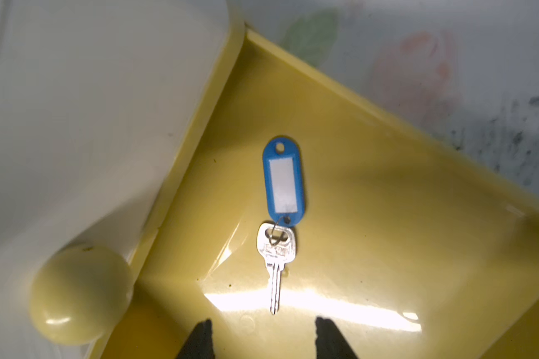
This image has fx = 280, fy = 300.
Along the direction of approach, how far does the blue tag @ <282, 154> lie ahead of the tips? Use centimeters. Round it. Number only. 9
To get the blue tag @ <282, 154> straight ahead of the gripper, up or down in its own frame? up
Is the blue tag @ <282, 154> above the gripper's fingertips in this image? yes
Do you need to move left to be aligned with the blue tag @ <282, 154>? no
